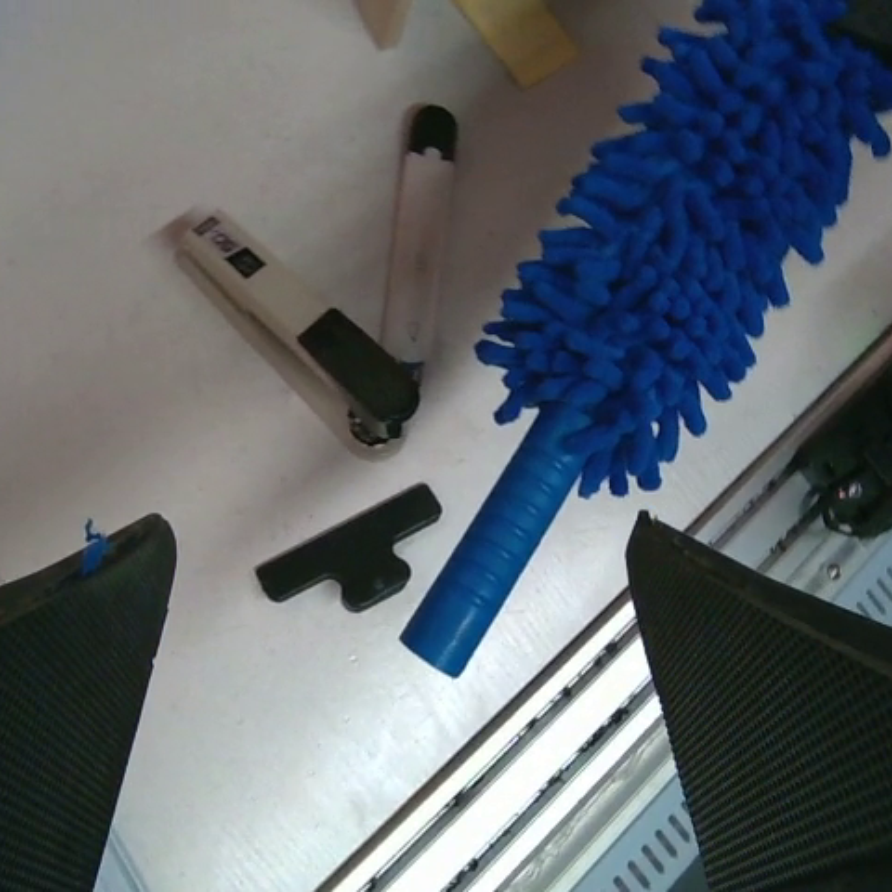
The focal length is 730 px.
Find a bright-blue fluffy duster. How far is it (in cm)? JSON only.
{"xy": [640, 307], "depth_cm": 24.7}
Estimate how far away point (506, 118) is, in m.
0.445
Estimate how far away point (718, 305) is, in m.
0.254
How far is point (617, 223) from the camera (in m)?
0.252
